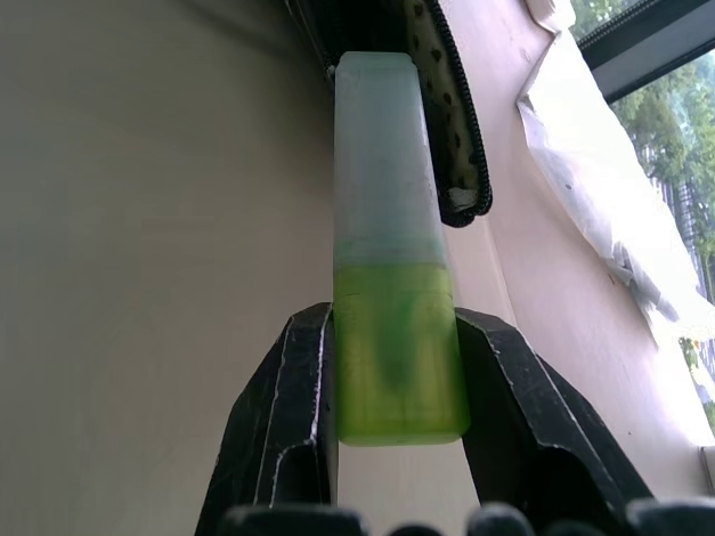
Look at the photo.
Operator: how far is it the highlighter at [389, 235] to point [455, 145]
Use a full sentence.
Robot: The distance from the highlighter at [389, 235] to point [455, 145] is 6.1 cm.
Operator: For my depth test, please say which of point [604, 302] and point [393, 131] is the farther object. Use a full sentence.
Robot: Comparing point [604, 302] with point [393, 131], the object at greater depth is point [604, 302].
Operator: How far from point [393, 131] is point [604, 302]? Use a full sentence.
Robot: Taking depth into account, point [604, 302] and point [393, 131] are 38.7 cm apart.
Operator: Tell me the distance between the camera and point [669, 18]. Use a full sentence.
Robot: Relative to the camera, point [669, 18] sits at a depth of 80.3 cm.
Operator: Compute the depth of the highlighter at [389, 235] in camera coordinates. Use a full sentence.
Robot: The picture puts the highlighter at [389, 235] at a depth of 9.7 cm.
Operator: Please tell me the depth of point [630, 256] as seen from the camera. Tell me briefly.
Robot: The range from the camera to point [630, 256] is 40.6 cm.
